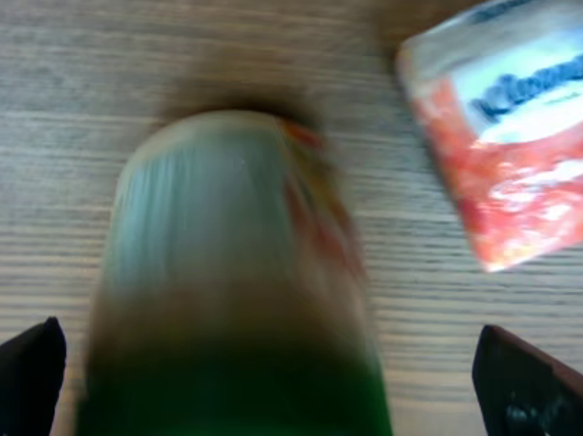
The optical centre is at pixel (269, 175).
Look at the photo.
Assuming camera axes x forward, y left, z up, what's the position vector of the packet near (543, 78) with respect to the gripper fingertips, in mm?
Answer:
(3, -58, 55)
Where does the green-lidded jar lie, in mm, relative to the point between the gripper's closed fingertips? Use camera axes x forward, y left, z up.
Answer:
(6, 8, 32)
